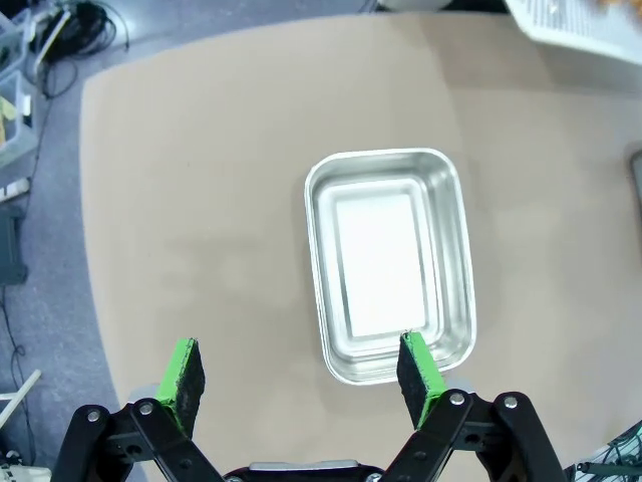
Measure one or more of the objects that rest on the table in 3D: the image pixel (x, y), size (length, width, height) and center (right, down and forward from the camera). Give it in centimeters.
1. silver metal tray: [390, 255], [19.4, 12.9, 4.9], [5.8, 2.2, 30.7] cm

